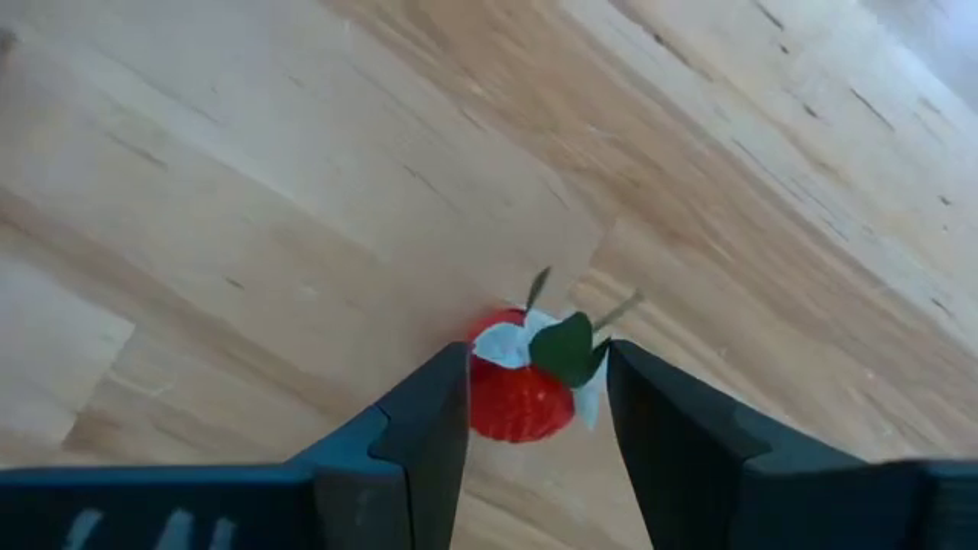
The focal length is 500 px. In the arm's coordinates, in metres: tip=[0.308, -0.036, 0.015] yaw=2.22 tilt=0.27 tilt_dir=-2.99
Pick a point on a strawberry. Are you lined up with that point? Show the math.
Strawberry: at (521, 388)
Spot straight below the gripper: (534, 347)
Gap right in the picture ~ -0.003 m
Gap up in the picture ~ -0.010 m
Picture right, in the arm's axes = (cos(yaw), sin(yaw)) = (cos(2.22), sin(2.22)) = (-0.605, 0.797)
Picture up, in the arm's axes = (-sin(yaw), cos(yaw)) = (-0.797, -0.605)
Move = gap right * picture right + gap up * picture up = -0.003 * (-0.605, 0.797) + (-0.010) * (-0.797, -0.605) = (0.010, 0.004) m
New position = tip + move = (0.308, -0.036) + (0.010, 0.004) = (0.318, -0.032) m
Length of the move = sqrt(0.010**2 + 0.004**2) = 0.011 m
Lined up (within 0.02 m)? 0.011 < 0.02, so yes
